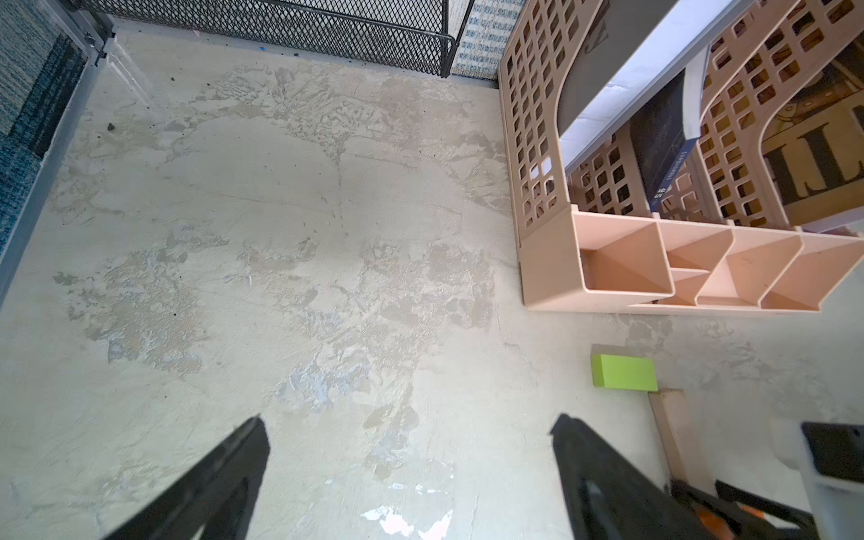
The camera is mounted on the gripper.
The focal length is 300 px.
how far forward along the tool axis is the short lime-green block relative to the finger tips
I need it in millimeters. -> The axial distance from the jaws to the short lime-green block is 158 millimetres.
You're trying to reach the short lime-green block. Move left or right? -> For alignment with the short lime-green block, the direction of travel is right.
